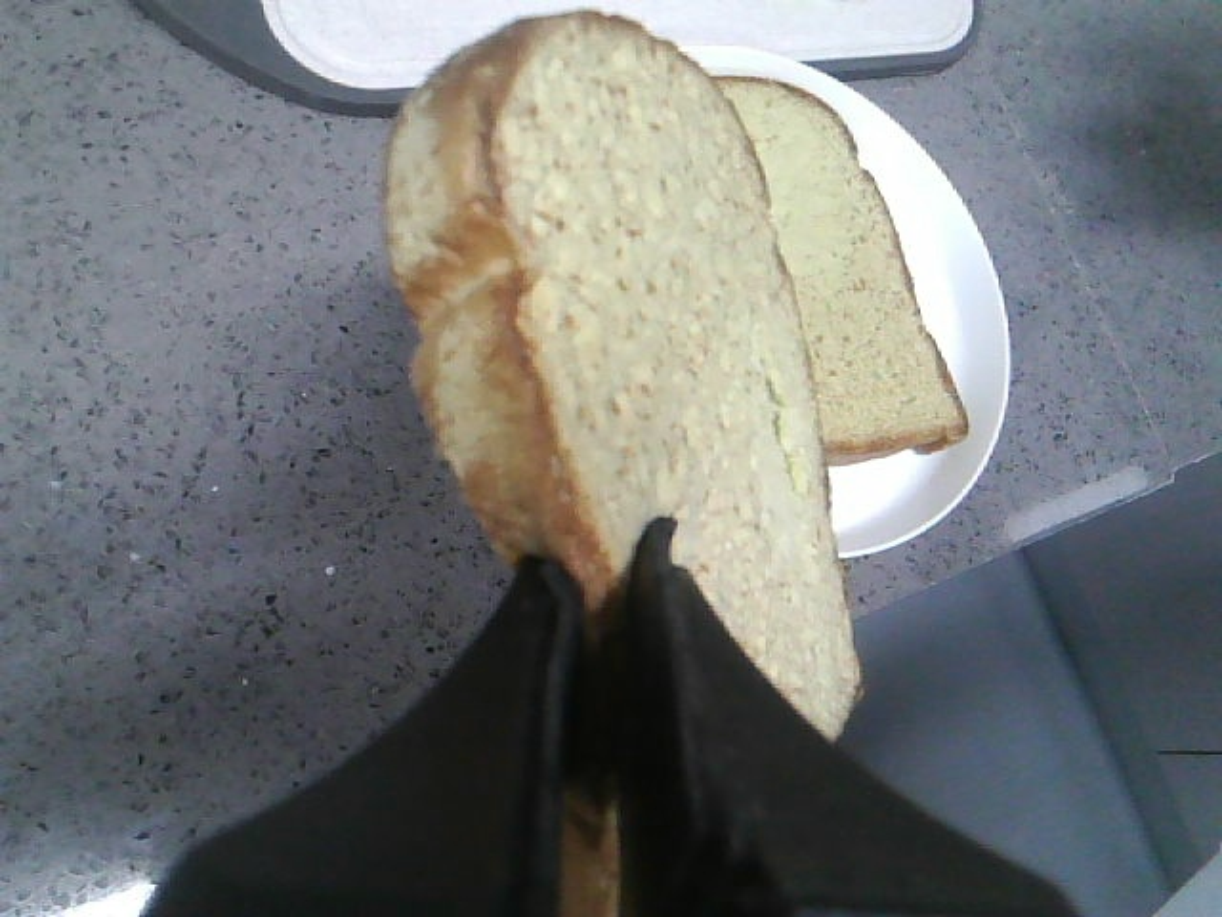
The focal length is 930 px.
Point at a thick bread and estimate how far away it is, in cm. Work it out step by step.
Pixel: (888, 400)
Opposite edges: (795, 89), (901, 450)
Apparent span = √((901 − 795)² + (450 − 89)²) = 376 px
True span ≈ 13.3 cm
Depth = focal length × true span ÷ apparent span = 930 × 13.3 ÷ 376 = 32.9 cm
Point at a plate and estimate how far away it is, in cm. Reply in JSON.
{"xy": [892, 497], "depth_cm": 31.6}
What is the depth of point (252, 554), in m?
0.25
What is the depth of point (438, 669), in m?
0.26
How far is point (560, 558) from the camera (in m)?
0.12
